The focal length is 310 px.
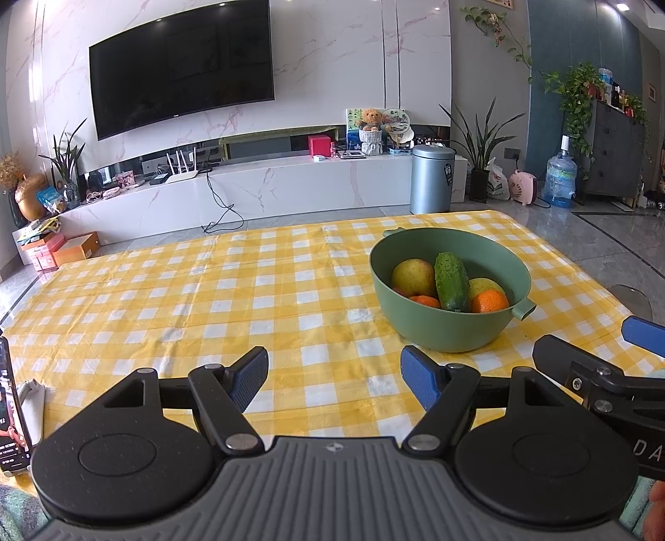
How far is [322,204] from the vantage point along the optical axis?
5.983 ft

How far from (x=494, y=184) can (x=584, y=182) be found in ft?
3.37

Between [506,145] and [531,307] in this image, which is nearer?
[531,307]

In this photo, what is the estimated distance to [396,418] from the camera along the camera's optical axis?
0.27m

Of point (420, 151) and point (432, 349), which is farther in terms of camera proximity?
point (420, 151)

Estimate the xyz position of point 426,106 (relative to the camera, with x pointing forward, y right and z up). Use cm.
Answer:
(181.5, 63.2, 116.8)

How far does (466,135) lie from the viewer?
191.3 centimetres

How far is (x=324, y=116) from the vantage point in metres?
1.77

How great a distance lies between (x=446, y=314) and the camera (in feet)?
0.89

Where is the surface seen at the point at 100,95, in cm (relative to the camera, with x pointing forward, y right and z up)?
(128.8, -148.8, 116.6)

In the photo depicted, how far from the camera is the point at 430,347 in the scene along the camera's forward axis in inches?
12.58

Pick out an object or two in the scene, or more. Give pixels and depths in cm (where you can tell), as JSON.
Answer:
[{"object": "dark green cucumber", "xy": [451, 280], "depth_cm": 30.9}, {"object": "marble TV bench", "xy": [249, 187], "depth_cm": 169.8}, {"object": "water jug", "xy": [561, 177]}, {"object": "grey bin", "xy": [432, 179], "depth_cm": 158.4}, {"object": "yellow checked tablecloth", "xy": [208, 299], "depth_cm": 43.9}, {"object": "phone", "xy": [10, 408]}]

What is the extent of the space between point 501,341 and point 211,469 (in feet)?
1.21

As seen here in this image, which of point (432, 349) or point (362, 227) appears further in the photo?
point (362, 227)

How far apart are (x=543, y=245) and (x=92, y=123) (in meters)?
2.48

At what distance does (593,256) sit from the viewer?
130.6 centimetres

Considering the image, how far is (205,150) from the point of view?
1749 mm

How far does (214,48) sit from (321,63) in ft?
2.18
